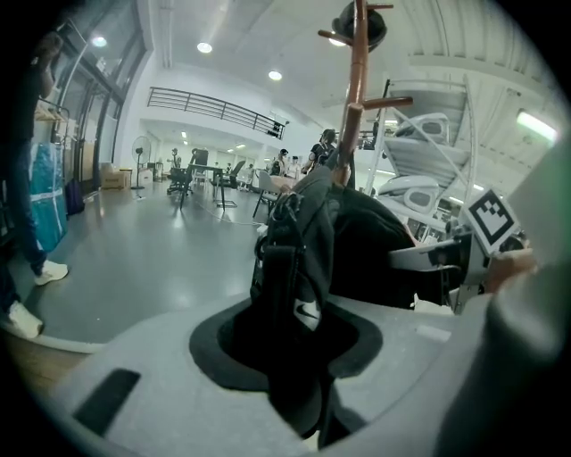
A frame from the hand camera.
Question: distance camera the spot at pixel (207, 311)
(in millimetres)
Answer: The spot at pixel (207, 311) sits about 69 mm away.

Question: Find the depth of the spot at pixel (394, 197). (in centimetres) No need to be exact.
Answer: Somewhere near 69 cm.

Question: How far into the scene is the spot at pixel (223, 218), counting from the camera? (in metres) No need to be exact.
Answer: It's about 1.99 m away.

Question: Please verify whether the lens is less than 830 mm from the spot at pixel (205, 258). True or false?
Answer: False

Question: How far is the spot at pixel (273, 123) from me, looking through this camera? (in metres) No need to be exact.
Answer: 5.38 m.

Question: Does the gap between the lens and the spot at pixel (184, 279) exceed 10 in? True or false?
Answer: True

